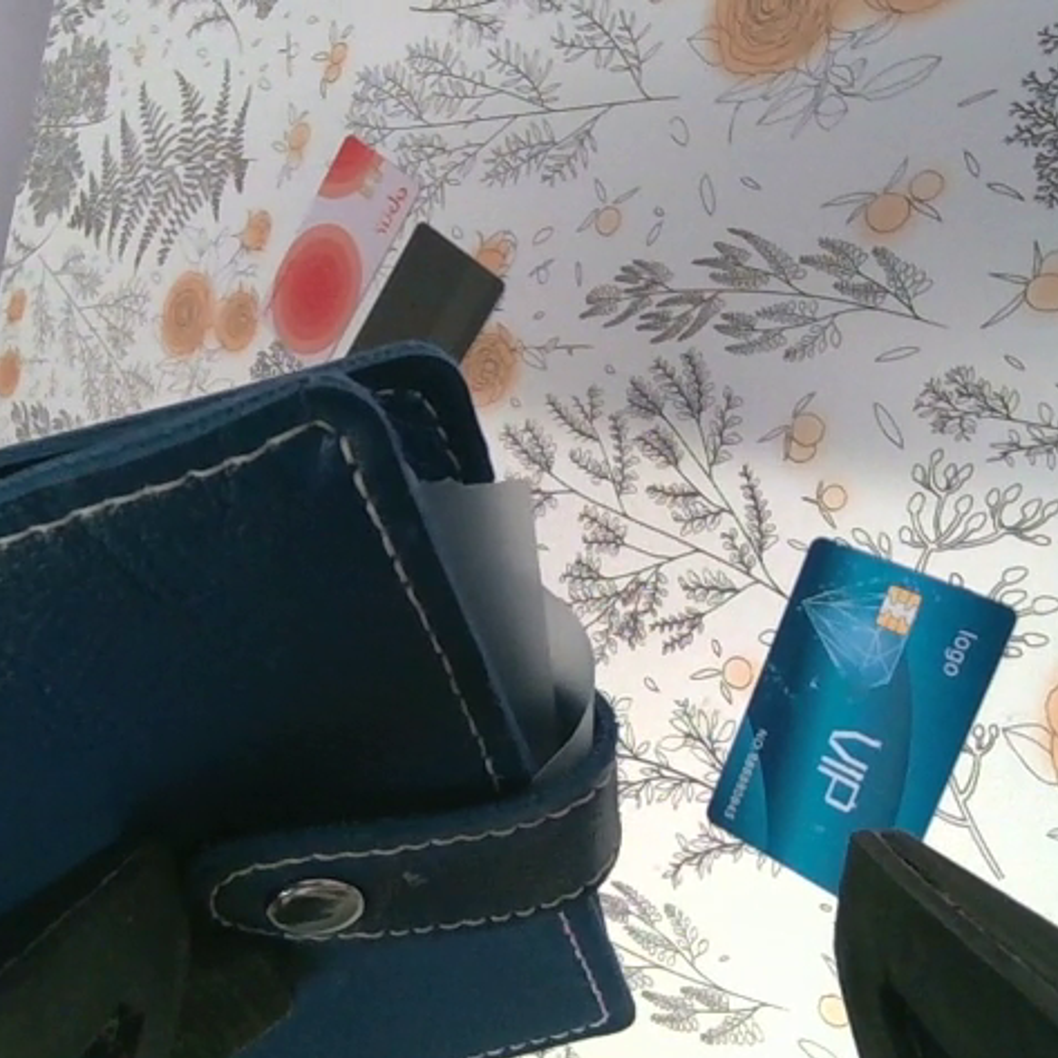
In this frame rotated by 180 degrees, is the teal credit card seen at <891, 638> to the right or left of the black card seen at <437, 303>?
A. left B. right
A. left
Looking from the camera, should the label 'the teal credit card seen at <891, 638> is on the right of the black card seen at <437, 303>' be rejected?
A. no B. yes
A. no
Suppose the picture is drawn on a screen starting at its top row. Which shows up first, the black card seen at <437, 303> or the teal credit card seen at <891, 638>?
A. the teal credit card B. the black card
B. the black card
